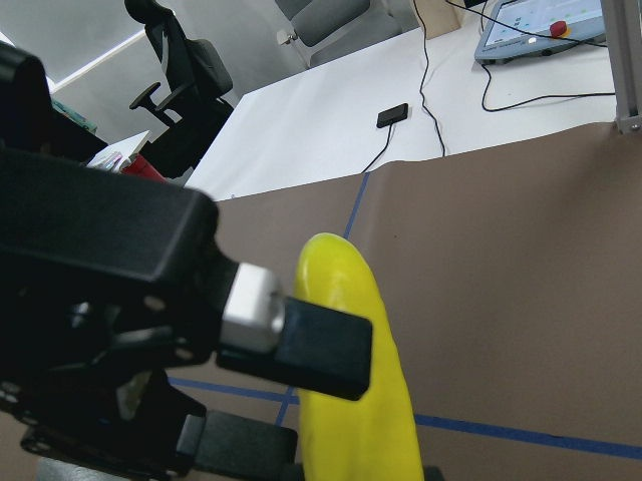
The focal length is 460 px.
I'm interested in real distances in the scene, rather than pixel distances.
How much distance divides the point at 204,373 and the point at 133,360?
606 mm

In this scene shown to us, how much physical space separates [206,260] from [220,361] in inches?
1.05

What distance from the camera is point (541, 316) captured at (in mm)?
472

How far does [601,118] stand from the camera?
0.733 metres

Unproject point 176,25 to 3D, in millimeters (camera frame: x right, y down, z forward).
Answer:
(-749, -1101, 2382)

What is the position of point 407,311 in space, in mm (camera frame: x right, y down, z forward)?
(105, 88, 564)

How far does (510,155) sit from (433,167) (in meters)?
0.112

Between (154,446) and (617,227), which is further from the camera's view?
(617,227)

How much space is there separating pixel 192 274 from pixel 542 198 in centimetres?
55.0

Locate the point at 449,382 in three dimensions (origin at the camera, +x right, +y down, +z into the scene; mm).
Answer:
(133, 149, 479)

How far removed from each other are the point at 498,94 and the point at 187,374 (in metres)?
0.767

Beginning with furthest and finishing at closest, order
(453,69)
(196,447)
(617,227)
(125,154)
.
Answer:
(125,154)
(453,69)
(617,227)
(196,447)

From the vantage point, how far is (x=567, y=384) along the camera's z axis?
0.419m

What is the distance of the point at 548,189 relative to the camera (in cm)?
56.6

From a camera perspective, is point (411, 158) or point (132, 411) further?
point (411, 158)

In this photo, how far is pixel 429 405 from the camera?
0.474 meters

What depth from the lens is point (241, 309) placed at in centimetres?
10.9

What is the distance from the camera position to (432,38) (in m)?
1.188

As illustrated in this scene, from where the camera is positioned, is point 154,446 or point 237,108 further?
point 237,108

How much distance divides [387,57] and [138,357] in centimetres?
128.0

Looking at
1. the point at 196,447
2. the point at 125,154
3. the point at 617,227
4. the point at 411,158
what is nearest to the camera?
the point at 196,447

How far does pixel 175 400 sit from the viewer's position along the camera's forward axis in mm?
182

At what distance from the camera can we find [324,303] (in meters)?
0.167
